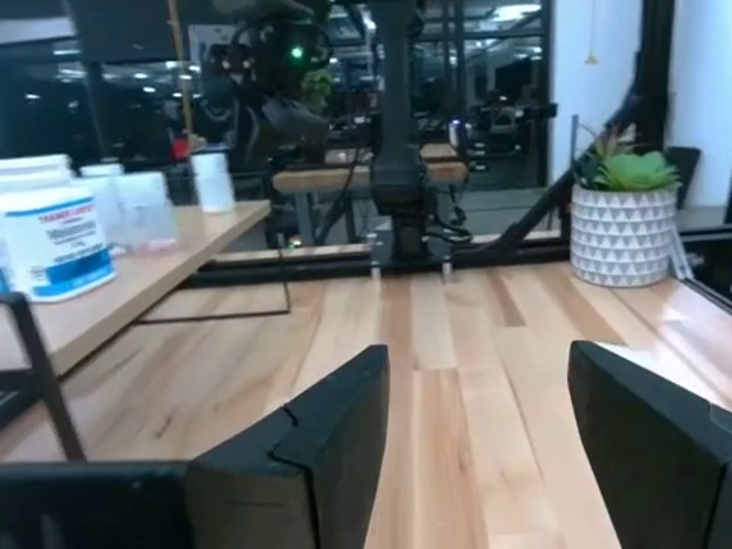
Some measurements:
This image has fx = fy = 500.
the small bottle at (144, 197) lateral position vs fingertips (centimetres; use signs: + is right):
-23.2
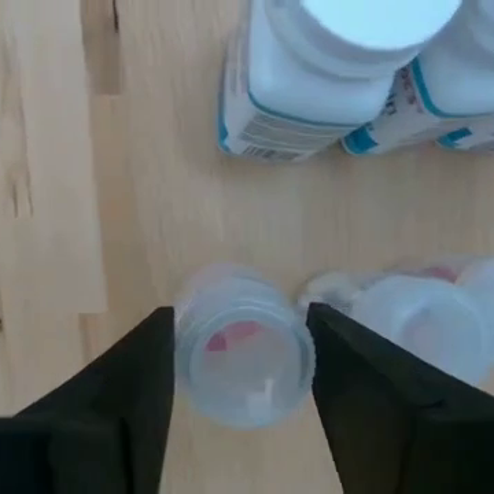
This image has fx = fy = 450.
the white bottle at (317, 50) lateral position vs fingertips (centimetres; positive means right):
+1.6
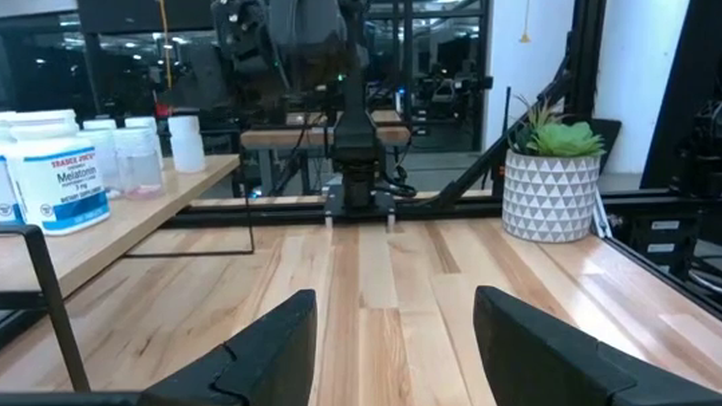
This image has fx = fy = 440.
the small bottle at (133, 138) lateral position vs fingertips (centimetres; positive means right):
-20.7
